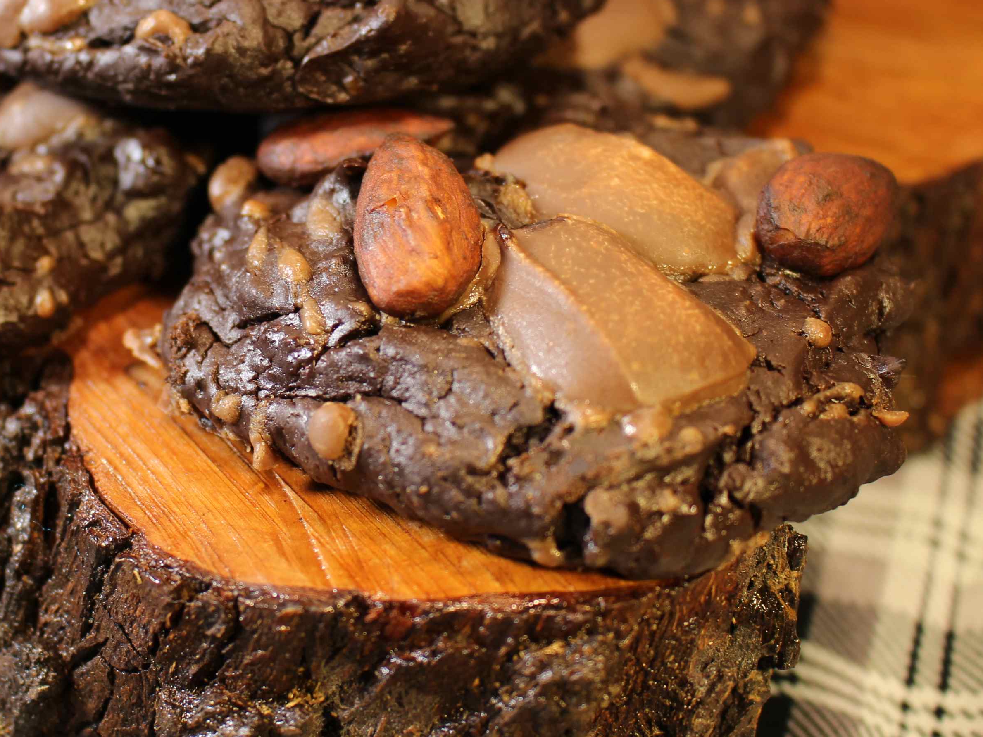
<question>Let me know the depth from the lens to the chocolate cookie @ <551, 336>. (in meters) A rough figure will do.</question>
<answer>0.20 m.</answer>
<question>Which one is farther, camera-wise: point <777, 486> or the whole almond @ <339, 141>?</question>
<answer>The whole almond @ <339, 141>.</answer>
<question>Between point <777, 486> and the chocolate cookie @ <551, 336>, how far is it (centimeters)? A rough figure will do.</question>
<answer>3 cm.</answer>
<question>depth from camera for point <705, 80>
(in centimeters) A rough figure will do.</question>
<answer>27 cm.</answer>
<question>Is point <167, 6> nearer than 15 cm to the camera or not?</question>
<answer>No.</answer>
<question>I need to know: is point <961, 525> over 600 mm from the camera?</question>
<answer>No.</answer>
